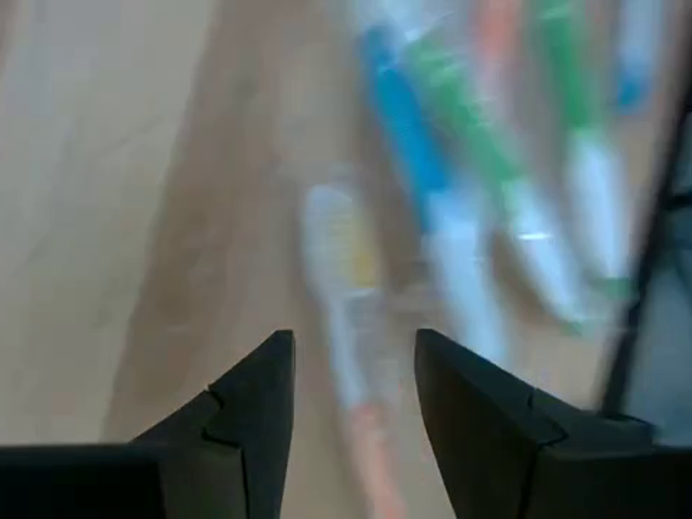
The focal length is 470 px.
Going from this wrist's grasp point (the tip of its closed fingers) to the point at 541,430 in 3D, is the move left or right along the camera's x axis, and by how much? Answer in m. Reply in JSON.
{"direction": "right", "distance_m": 0.024}

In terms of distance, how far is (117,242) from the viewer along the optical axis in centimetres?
11.3

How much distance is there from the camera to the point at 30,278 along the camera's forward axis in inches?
4.13

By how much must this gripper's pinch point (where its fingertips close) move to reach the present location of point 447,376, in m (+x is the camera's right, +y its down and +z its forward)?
(0.017, 0.001, -0.023)

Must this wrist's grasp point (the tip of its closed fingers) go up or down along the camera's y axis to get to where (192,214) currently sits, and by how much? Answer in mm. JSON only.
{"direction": "up", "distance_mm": 32}

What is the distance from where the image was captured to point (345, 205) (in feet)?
0.459

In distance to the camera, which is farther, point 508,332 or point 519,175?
point 508,332

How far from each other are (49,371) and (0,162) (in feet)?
0.167

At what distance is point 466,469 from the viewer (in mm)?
80

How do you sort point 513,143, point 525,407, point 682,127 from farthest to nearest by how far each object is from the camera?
point 682,127
point 513,143
point 525,407

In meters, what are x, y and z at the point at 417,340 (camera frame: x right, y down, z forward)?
(0.016, 0.018, 0.105)

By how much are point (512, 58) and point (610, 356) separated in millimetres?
126

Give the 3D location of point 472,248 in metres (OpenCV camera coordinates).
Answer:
(0.039, -0.003, 0.147)

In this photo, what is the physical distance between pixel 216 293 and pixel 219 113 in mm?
48

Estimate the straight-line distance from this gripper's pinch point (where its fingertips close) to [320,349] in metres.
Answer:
0.032

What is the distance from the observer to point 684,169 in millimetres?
209

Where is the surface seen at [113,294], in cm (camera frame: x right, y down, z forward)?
(-5.9, 0.9, 11.3)

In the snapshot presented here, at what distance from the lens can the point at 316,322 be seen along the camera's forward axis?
0.139 meters

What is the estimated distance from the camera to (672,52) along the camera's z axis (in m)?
0.198

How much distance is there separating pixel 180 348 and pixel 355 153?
75mm

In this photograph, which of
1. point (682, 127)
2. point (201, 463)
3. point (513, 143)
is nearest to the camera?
point (201, 463)

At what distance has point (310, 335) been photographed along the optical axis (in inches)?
5.45

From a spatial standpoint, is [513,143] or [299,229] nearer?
[299,229]

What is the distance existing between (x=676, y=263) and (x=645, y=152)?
53 millimetres

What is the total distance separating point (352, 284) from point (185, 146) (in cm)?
6.2

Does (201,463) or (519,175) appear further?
(519,175)

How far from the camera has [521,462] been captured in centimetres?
6.3
